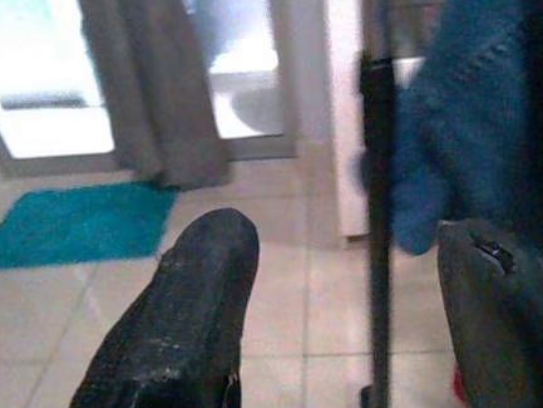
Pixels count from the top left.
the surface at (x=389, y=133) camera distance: 370 millimetres
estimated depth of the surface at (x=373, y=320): 562 millimetres
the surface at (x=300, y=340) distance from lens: 1099 millimetres
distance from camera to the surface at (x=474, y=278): 80 millimetres
